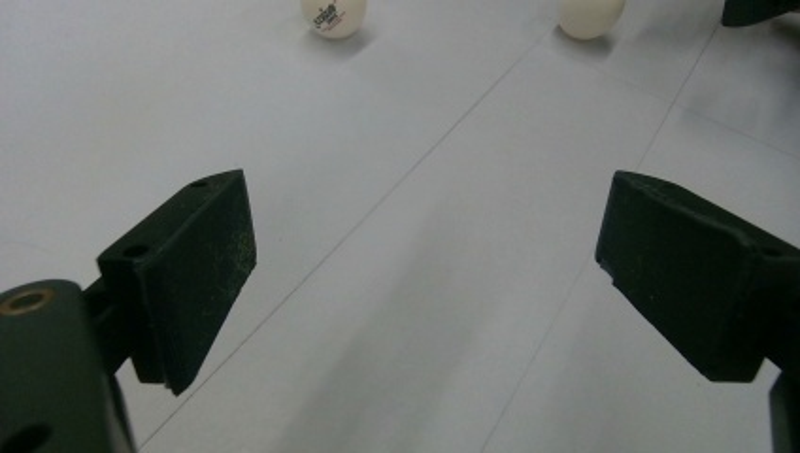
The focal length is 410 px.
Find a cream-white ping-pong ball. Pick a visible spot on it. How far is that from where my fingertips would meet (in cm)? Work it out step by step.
Where the fingertips would meet: at (417, 208), depth ≈ 10.8 cm
Cream-white ping-pong ball: at (340, 23), depth ≈ 23.9 cm
Ahead = object depth - fingertip depth = 23.9 - 10.8 = 13.1 cm
Right of the fingertips ≈ -3.9 cm
Down from the fingertips ≈ -11.4 cm
Distance = sqrt(ahead^2 + right^2 + down^2) = sqrt(13.1^2 + (-3.9)^2 + (-11.4)^2) = 17.8 cm
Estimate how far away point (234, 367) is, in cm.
14.9
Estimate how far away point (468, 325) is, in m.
0.164
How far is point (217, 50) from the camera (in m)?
0.246
